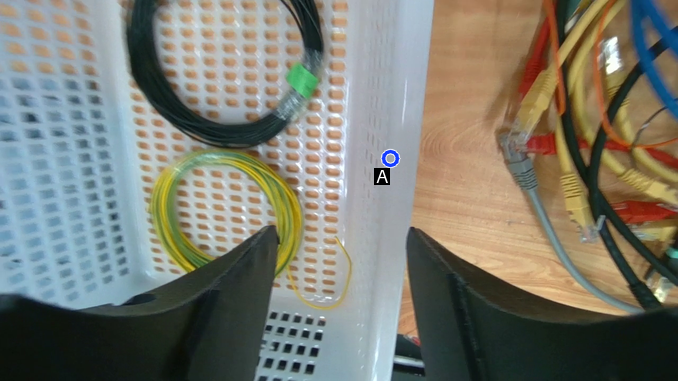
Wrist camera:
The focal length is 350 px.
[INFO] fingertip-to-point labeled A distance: 4.0 cm.
